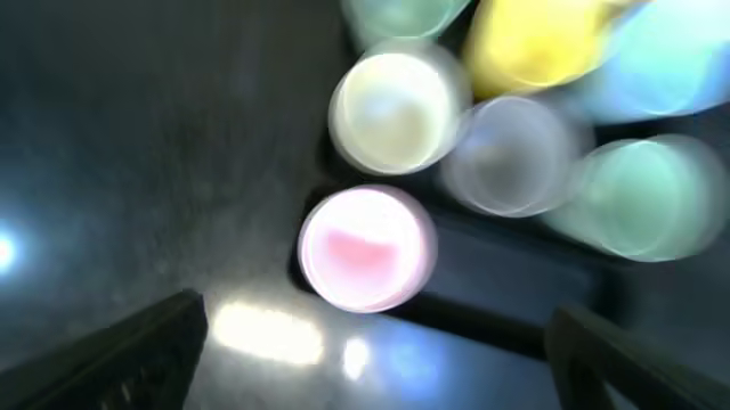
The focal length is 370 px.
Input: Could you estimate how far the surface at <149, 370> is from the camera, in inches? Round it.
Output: Approximately 3 in.
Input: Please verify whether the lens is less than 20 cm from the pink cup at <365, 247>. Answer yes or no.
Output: No
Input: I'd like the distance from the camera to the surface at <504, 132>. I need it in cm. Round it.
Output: 25 cm, roughly.
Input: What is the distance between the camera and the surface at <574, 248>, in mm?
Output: Depth: 330 mm.
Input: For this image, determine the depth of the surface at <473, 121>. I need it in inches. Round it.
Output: 10 in, roughly.
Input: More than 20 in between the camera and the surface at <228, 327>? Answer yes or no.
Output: No
